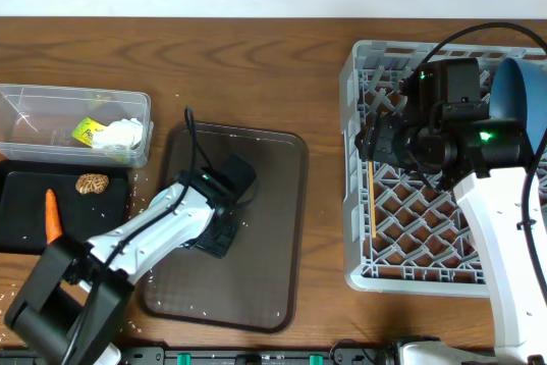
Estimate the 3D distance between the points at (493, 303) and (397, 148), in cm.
24.1
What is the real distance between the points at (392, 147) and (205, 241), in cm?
31.9
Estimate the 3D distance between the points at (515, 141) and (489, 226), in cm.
9.3
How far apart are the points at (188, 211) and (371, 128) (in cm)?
29.0
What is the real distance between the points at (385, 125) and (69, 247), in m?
0.440
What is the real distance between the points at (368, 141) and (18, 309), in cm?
48.9
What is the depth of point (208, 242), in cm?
76.1
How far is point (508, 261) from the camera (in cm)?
42.6
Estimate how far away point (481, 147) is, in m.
0.462
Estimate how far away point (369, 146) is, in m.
0.666
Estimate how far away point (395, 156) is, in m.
0.640
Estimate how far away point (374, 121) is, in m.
0.657
